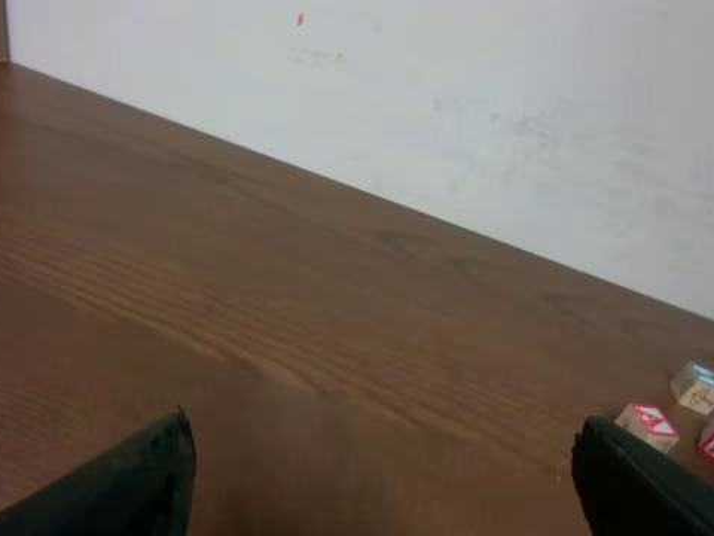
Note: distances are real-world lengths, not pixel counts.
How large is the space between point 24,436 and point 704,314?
0.709 meters

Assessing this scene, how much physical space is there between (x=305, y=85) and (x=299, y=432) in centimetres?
41.2

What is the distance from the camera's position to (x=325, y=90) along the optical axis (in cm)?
56.0

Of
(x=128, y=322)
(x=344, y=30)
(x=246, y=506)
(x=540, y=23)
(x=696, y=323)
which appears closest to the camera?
(x=246, y=506)

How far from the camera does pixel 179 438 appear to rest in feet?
0.301

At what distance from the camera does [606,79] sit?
0.496 m

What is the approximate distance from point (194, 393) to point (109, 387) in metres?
0.046

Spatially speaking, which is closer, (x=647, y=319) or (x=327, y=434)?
(x=327, y=434)

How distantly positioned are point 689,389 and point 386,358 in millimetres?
284

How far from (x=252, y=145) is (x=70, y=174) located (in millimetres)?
215

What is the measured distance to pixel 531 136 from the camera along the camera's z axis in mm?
538

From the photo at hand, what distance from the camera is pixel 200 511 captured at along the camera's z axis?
9.42 inches

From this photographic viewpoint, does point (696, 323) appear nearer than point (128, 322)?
No

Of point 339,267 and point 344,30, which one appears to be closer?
point 339,267

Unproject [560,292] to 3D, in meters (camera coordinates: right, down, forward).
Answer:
(0.233, 0.028, 0.539)

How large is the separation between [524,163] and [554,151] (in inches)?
1.38

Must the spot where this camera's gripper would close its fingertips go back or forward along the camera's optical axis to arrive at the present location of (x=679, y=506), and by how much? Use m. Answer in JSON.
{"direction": "back", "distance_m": 0.035}

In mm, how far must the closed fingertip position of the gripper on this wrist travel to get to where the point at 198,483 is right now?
194

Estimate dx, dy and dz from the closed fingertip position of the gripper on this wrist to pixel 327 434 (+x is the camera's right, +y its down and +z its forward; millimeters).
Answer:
(-22, 68, 202)

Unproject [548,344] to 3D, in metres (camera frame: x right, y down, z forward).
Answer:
(0.181, 0.072, 0.446)

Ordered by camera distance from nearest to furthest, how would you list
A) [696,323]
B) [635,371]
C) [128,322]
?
[128,322]
[635,371]
[696,323]

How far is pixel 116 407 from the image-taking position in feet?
0.899

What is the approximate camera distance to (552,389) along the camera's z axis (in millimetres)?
394

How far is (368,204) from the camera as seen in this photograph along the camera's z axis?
583 millimetres

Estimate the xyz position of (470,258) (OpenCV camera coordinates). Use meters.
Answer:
(0.130, -0.011, 0.545)

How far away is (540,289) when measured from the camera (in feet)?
1.748

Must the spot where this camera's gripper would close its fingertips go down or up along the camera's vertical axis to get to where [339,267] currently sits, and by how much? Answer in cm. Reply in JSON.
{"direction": "up", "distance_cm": 3.5}
